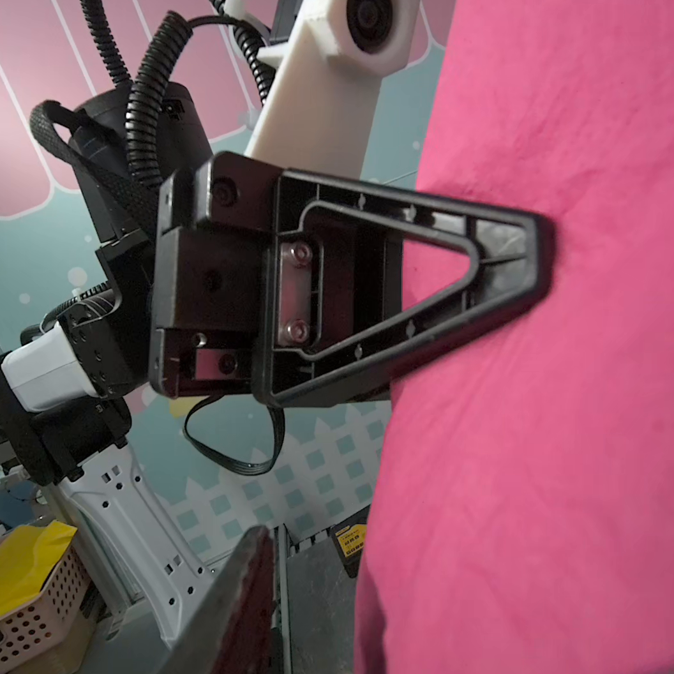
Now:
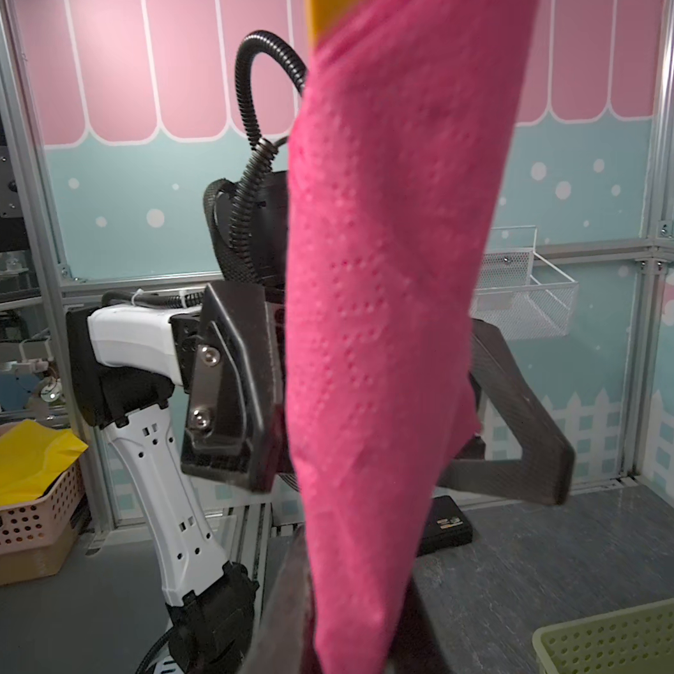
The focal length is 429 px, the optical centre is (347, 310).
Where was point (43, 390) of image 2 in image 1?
[37, 494]
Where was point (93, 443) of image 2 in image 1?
[82, 523]
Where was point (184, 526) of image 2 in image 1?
[171, 568]
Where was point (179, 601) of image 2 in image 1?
[175, 645]
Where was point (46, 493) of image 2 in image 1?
[42, 588]
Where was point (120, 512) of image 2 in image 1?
[133, 586]
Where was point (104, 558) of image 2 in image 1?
[124, 636]
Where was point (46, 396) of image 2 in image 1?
[43, 499]
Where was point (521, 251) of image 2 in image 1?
hidden
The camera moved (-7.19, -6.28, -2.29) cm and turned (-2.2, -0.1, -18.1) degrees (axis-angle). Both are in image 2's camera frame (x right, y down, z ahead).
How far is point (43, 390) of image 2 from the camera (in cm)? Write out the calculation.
Match in image 1: (37, 494)
Lens distortion: small, but non-square pixels can throw off triangulation
Depth by eye ≈ 107.8 cm
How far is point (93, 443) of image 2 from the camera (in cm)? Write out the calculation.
Match in image 1: (82, 523)
Lens distortion: small, but non-square pixels can throw off triangulation
Depth by eye ≈ 73.8 cm
